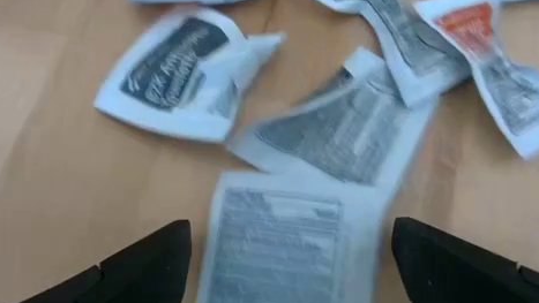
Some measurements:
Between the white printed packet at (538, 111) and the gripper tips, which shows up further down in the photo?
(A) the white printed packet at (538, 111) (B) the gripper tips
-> (B)
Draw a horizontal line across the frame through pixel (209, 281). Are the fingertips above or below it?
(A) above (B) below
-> (A)
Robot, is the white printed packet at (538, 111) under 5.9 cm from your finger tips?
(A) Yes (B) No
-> (B)
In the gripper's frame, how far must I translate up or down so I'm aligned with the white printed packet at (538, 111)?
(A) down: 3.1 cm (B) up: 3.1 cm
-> (B)
